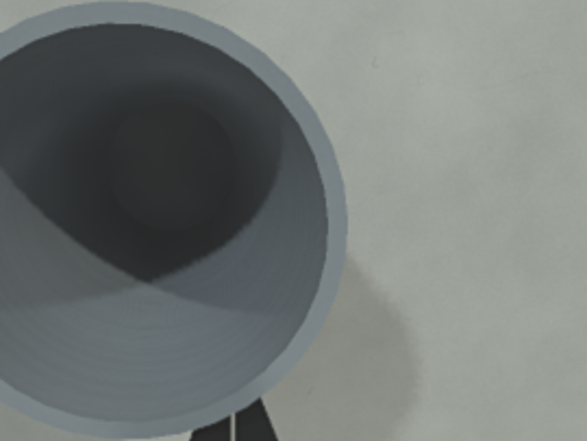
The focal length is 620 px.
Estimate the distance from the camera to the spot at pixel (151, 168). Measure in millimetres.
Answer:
192 mm.
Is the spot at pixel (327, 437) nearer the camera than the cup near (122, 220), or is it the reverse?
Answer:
The cup near (122, 220).
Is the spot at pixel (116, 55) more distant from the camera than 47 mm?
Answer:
Yes.
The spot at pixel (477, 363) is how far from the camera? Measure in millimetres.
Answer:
224 mm.
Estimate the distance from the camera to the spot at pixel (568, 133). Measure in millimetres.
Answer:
213 mm.
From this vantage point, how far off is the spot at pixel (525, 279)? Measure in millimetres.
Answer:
220 mm.
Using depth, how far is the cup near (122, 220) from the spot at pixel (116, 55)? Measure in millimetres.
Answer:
85 mm.
